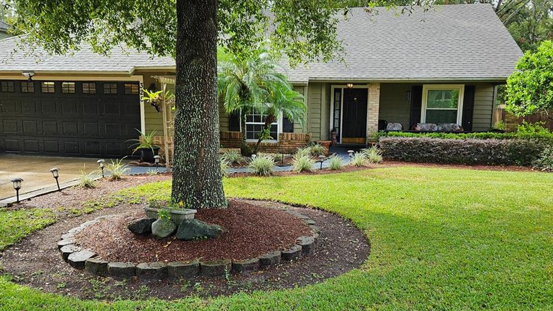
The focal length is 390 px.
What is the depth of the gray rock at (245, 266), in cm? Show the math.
Endpoints: (231, 267), (259, 263)
Physical size ~ 27.5 cm
Apparent size = sqrt((259 - 231)**2 + (267 - 263)**2) = 28 px
Distance = focal length * physical size / apparent size = 390 * 27.5 / 28 = 383.0 cm
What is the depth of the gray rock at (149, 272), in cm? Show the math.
Endpoints: (135, 271), (166, 271)
Physical size ~ 29.2 cm
Apparent size = 166 - 135 = 31 px
Distance = focal length * physical size / apparent size = 390 * 29.2 / 31 = 367.4 cm
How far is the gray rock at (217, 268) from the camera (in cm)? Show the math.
Endpoints: (200, 270), (231, 268)
Physical size ~ 29.6 cm
Apparent size = sqrt((231 - 200)**2 + (270 - 268)**2) = 31 px
Distance = focal length * physical size / apparent size = 390 * 29.6 / 31 = 372.4 cm
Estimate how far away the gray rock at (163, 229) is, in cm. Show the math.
Endpoints: (151, 228), (176, 228)
Physical size ~ 27.6 cm
Apparent size = 176 - 151 = 25 px
Distance = focal length * physical size / apparent size = 390 * 27.6 / 25 = 430.6 cm
